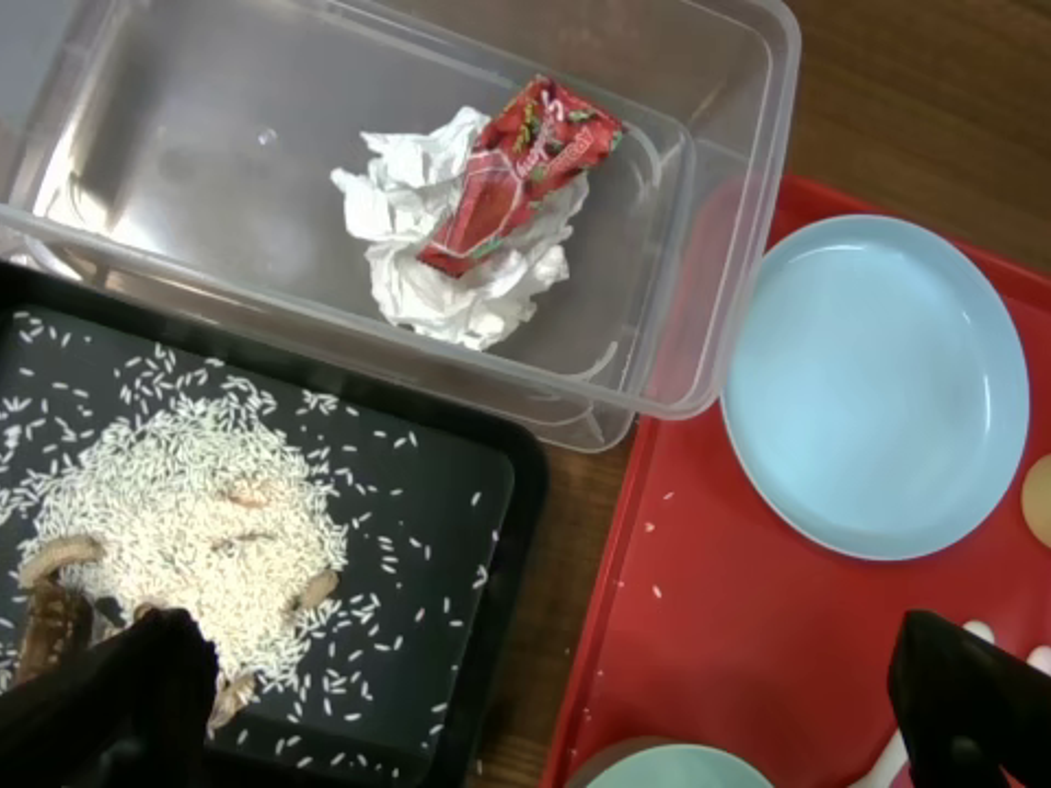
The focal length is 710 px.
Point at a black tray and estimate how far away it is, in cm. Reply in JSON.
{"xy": [436, 452], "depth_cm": 34.3}
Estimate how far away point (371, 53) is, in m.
0.361
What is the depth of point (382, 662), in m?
0.326
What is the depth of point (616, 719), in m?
0.345
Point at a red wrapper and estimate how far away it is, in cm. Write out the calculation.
Position in the image: (548, 138)
Edges: (474, 144), (537, 208)
Size in the image = √((537 - 474)² + (208 - 144)²) = 90 px
True size ≈ 4.2 cm
Distance = focal length · true size / size in the image = 710 · 4.2 / 90 = 33.1 cm
